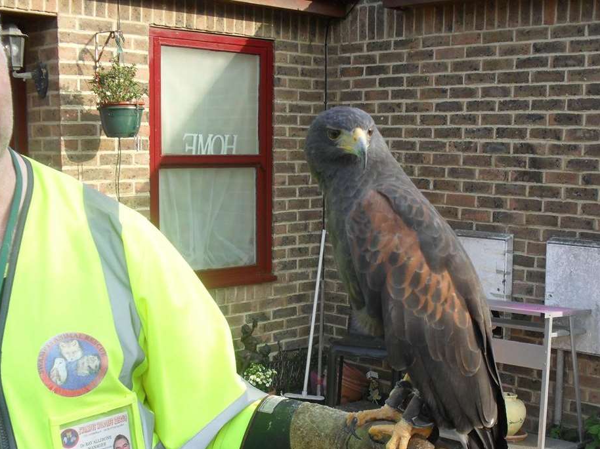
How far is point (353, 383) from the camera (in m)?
7.305
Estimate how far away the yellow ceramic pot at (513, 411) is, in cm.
596.1
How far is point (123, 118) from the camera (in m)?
5.621
